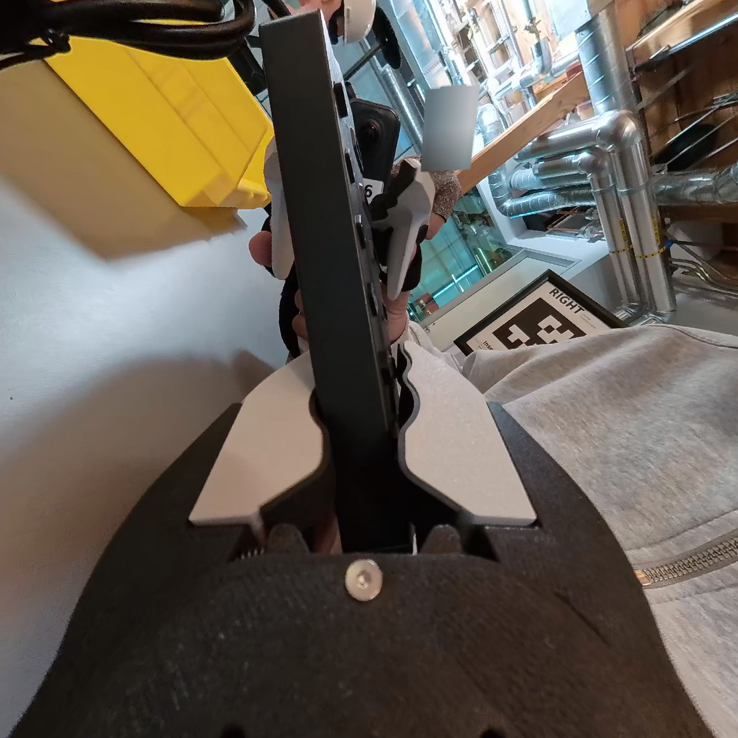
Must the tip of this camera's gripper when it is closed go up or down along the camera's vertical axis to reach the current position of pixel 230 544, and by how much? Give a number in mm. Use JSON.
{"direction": "down", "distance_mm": 42}

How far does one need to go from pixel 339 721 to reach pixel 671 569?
0.205 metres

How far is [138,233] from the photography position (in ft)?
0.636

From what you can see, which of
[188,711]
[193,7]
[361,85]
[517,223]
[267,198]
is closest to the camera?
[188,711]

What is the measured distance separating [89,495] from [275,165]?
0.140 metres

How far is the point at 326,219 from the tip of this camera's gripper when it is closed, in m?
0.067

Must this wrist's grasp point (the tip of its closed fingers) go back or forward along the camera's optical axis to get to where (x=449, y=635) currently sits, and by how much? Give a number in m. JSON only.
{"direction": "back", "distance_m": 0.101}

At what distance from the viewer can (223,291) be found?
0.810 feet

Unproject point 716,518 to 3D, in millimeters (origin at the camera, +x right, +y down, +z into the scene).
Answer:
(182, 79, 162)

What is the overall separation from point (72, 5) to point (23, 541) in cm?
13.2

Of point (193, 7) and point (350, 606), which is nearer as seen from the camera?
point (350, 606)

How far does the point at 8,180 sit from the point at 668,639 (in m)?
0.354

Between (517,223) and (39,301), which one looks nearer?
(39,301)

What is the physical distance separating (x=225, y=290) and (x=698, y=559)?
1.102 feet

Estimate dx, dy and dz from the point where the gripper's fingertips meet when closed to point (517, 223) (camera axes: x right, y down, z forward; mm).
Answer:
(2001, -1950, 4023)

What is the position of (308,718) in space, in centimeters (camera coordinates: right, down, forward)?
(-0.7, 4.2, 3.8)

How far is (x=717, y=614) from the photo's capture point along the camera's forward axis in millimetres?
137

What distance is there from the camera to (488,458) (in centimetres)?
7.6

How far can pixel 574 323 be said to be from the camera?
759 mm

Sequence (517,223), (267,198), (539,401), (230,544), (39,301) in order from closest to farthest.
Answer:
(230,544)
(39,301)
(539,401)
(267,198)
(517,223)

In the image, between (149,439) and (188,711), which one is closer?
(188,711)

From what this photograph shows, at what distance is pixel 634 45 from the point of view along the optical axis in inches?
83.11

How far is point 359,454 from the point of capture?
9.0 centimetres

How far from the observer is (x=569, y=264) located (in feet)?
10.247

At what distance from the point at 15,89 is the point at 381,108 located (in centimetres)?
21.7

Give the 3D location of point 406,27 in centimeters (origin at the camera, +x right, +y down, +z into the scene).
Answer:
(46.1, -424.5, 384.8)

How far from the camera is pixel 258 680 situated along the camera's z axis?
0.040 m
